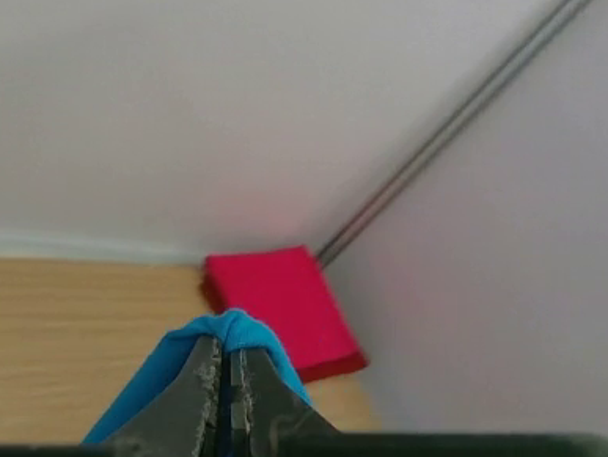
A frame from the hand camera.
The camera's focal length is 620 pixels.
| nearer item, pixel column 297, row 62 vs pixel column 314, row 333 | pixel column 297, row 62 |
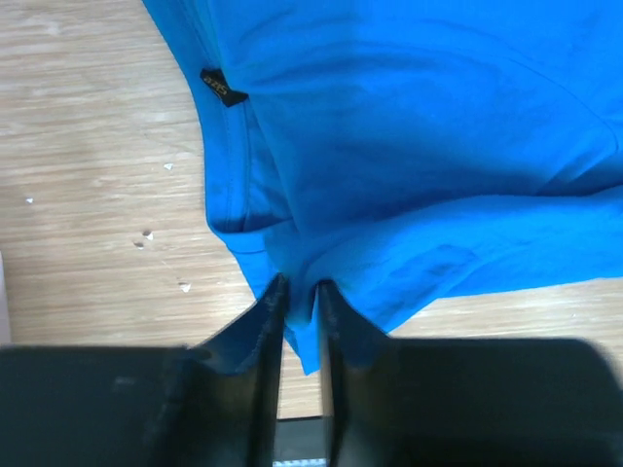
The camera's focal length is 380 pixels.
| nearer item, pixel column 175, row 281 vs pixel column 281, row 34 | pixel column 281, row 34 |
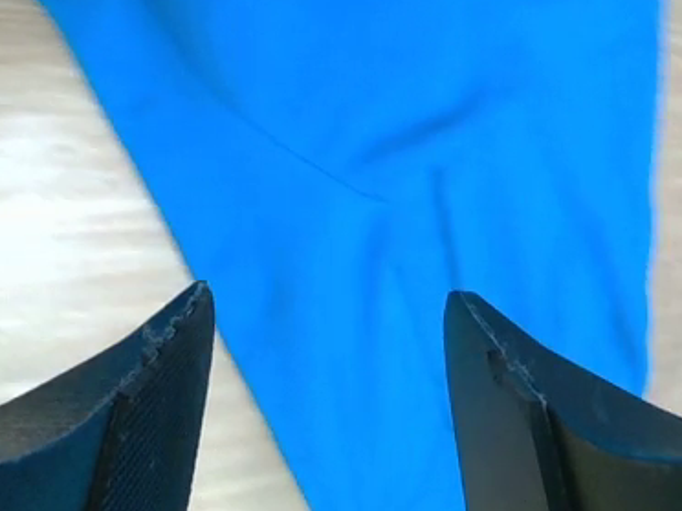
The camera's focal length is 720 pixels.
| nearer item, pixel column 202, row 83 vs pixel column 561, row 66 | pixel column 202, row 83 |
